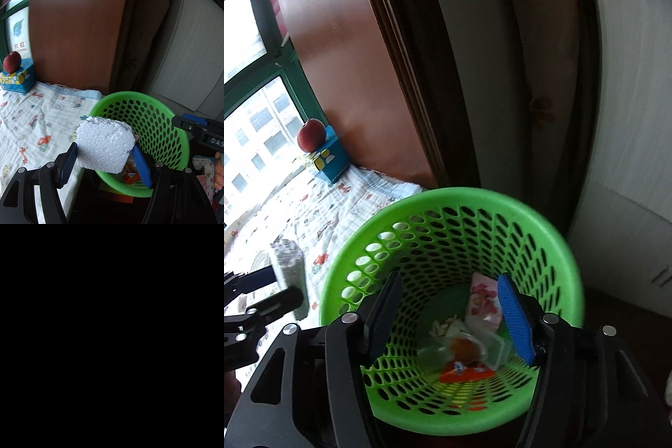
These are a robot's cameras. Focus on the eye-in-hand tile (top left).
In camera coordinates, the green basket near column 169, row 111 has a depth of 29.3 centimetres.
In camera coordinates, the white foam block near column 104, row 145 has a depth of 10.5 centimetres.
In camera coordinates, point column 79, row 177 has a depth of 17.9 centimetres.
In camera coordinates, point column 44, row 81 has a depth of 34.8 centimetres.
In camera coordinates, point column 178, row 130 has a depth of 26.4 centimetres.
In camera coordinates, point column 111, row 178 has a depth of 14.4 centimetres.
